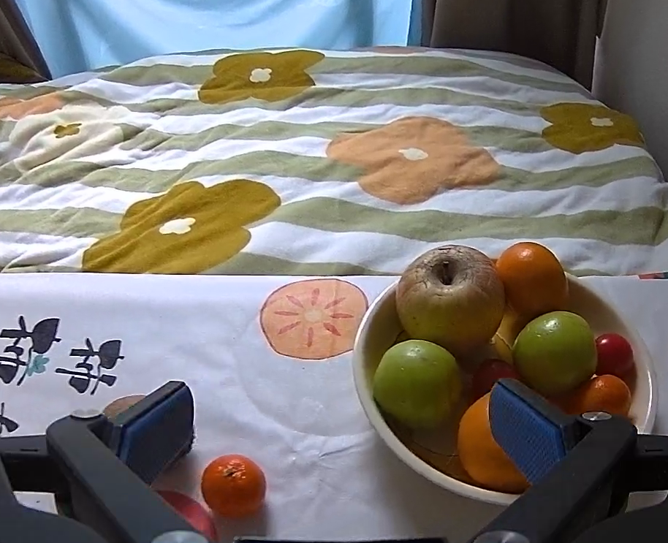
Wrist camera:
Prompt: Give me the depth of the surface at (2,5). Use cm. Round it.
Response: The surface at (2,5) sits about 130 cm away.

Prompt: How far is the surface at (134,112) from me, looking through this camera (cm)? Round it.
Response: Depth: 110 cm.

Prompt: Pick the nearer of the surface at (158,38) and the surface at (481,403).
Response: The surface at (481,403) is closer.

